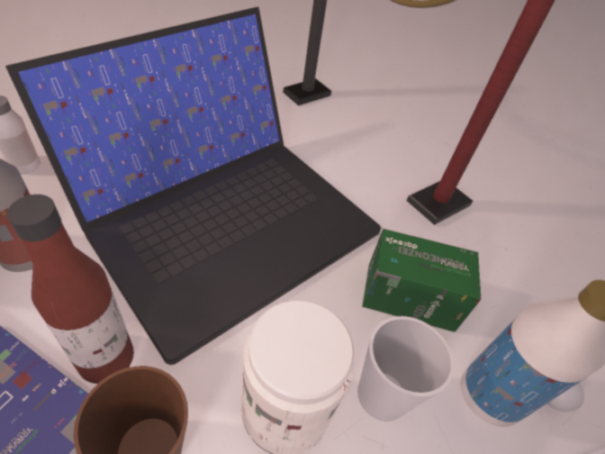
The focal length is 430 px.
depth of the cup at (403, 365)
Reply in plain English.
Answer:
It's 45.6cm away.
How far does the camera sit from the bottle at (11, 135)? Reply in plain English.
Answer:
Somewhere near 56.8cm.
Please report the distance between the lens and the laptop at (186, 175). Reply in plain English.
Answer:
61.9cm.
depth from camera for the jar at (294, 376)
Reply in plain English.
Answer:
Depth: 31.3cm.
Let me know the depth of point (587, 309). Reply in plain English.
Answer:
Approximately 34.1cm.
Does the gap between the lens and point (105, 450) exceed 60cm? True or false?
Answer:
False.
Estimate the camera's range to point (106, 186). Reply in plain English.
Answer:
I'd say 54.8cm.
